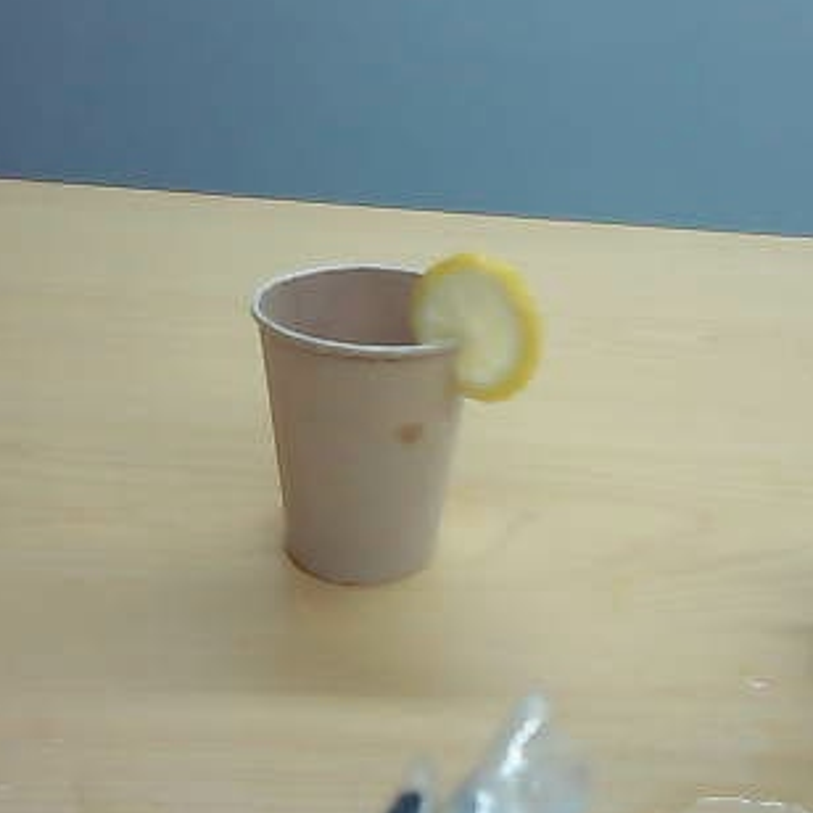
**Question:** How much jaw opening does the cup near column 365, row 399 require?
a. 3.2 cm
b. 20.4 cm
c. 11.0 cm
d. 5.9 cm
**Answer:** d

